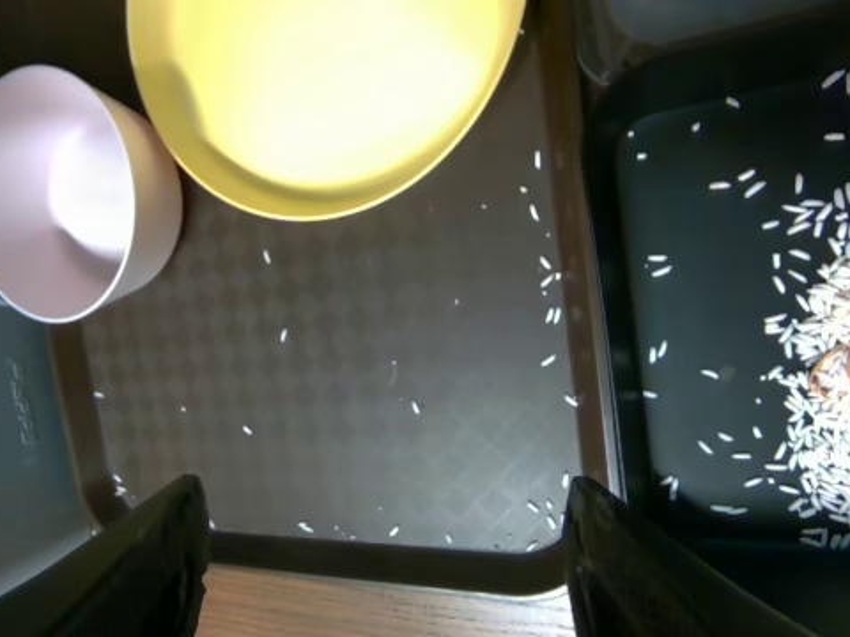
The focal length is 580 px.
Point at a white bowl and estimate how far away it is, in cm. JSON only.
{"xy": [68, 168], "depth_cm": 31.8}
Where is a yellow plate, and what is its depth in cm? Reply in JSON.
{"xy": [316, 96], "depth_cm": 25.6}
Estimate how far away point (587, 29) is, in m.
0.207
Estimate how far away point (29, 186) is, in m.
0.313
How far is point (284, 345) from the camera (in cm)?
28.3
